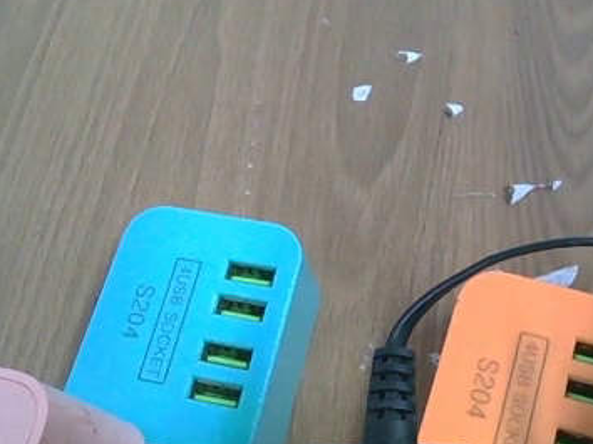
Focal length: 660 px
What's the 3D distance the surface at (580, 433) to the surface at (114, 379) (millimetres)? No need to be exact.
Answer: Approx. 110 mm
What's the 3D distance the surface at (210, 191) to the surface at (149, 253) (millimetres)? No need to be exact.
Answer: Approx. 48 mm
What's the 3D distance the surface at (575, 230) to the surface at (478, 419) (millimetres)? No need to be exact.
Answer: Approx. 79 mm
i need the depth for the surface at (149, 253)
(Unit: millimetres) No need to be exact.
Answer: Approx. 175 mm
